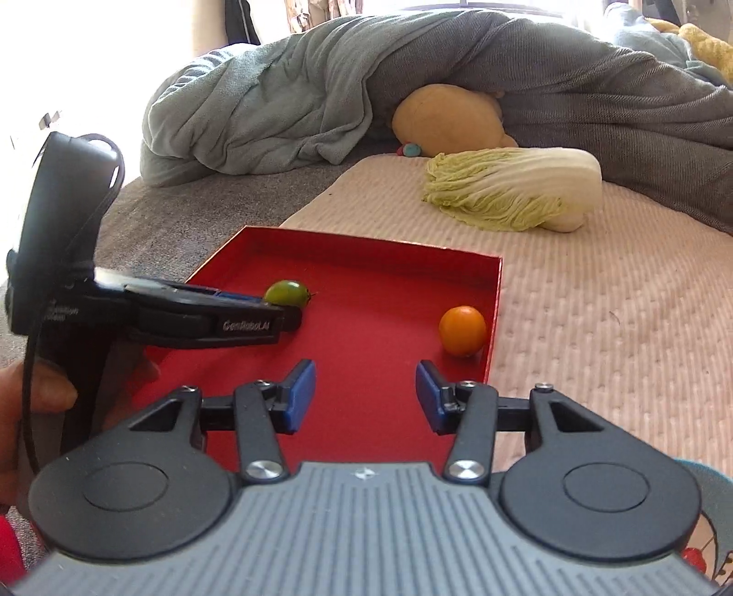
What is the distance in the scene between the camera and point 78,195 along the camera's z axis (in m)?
0.09

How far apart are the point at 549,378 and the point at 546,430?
151mm

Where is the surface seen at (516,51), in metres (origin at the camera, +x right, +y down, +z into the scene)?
(0.225, -0.351, 0.383)

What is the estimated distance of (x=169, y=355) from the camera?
247mm

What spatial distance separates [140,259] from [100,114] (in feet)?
5.18

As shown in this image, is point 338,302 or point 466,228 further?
point 466,228

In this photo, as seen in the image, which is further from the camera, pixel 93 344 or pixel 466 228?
pixel 466 228

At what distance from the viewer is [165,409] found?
0.245 ft

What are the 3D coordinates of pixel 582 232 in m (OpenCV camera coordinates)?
(0.229, -0.059, 0.307)

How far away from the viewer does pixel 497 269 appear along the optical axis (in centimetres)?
24.3

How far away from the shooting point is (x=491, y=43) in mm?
395

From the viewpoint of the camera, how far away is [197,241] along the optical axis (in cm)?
40.0

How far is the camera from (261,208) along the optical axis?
1.446 ft

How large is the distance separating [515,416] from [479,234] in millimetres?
256

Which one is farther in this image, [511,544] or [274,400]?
[274,400]

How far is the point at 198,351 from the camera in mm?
248

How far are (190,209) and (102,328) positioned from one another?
1.465 feet
